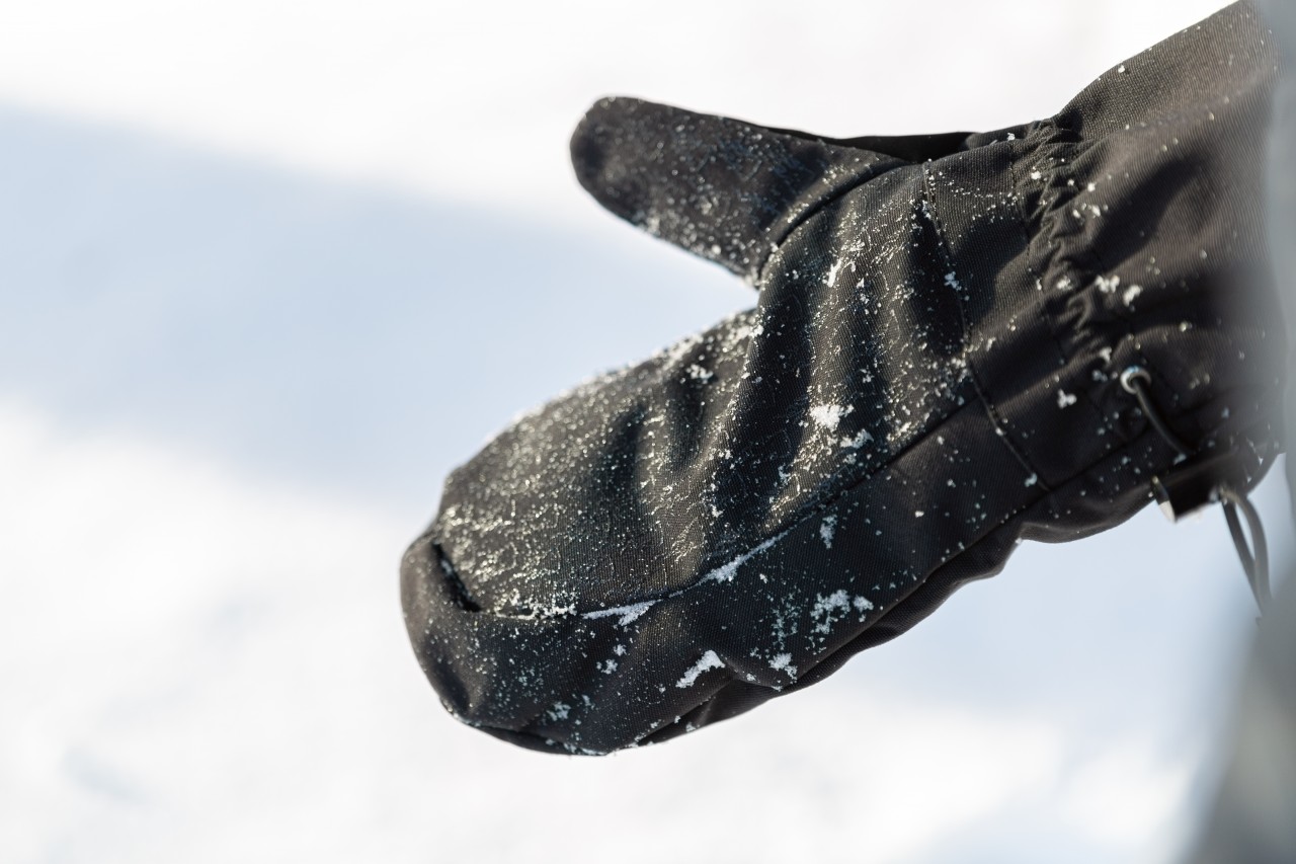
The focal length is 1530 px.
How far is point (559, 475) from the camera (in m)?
0.459
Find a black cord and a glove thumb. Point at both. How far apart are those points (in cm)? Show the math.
Black cord: pixel (1222, 493), depth ~ 37.0 cm
Glove thumb: pixel (712, 178), depth ~ 47.6 cm
Difference across the image ~ 15.1 cm
Depth difference = 47.6 - 37.0 = 10.6 cm
Straight-line distance = sqrt(difference across the image**2 + depth difference**2) = sqrt(15.1**2 + 10.6**2) = 18.4 cm
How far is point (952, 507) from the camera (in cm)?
39.1
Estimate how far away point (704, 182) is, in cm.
47.8
